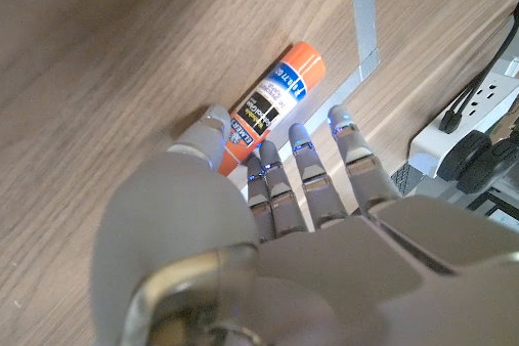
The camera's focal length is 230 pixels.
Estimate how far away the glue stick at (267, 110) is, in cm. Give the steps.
Real span: about 2.8 cm
Edges: (247, 91), (279, 121)
Apparent span = sqrt((279 - 247)^2 + (121 - 91)^2) = 44 px
Distance = focal length * real span / apparent span = 230 * 2.8 / 44 = 14.6 cm
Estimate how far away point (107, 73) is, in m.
0.113
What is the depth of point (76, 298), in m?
0.193
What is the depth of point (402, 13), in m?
0.188
